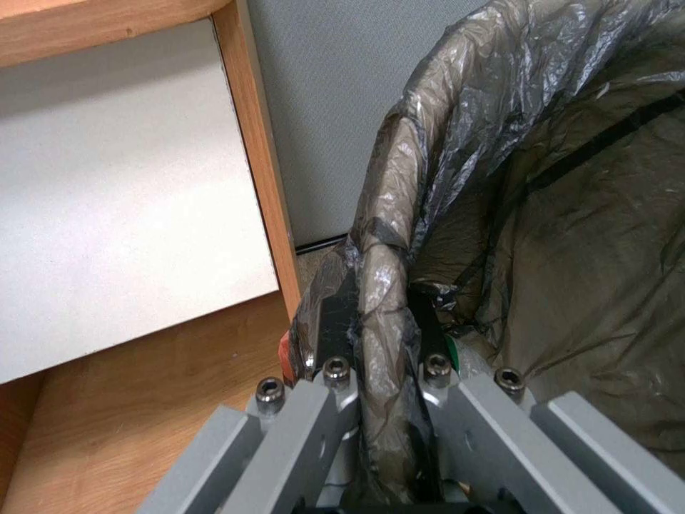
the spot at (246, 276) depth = 0.24 meters
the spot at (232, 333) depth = 0.50 meters
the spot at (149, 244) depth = 0.20 meters
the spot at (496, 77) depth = 0.14 meters
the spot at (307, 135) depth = 0.55 meters
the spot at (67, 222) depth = 0.18 meters
